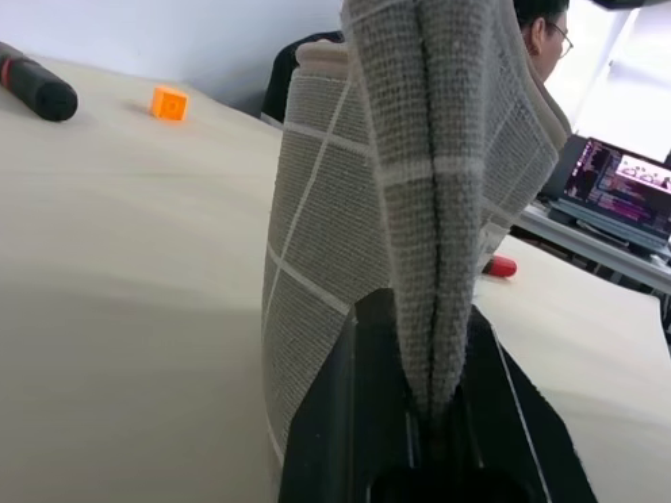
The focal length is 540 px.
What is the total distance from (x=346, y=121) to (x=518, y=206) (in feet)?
0.185

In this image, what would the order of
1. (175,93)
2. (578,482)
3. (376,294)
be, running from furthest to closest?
(175,93), (376,294), (578,482)

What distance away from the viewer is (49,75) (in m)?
0.445

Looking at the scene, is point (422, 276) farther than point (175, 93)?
No

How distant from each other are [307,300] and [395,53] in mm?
80

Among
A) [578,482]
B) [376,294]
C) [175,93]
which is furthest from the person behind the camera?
[175,93]

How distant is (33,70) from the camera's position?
44.7 centimetres

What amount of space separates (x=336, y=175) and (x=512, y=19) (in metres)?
0.056

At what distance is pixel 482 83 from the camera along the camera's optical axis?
65mm

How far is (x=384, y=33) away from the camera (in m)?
0.066

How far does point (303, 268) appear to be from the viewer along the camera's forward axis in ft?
0.455

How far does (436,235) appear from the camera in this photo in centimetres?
6.3

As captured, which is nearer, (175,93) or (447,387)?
(447,387)

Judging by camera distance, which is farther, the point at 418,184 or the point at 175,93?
the point at 175,93

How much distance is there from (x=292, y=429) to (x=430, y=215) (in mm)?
30

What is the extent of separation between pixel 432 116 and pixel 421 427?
37 mm

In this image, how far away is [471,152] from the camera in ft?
0.208

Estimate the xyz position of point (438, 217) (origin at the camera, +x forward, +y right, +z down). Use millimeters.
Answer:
(62, 12, -4)

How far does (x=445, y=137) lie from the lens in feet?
0.207

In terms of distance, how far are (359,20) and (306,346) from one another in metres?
0.085

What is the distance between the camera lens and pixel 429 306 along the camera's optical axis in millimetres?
63

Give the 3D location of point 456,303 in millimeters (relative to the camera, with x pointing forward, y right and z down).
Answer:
(63, 14, 6)

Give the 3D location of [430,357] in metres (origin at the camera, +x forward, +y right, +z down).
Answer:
(0.064, 0.012, 0.013)
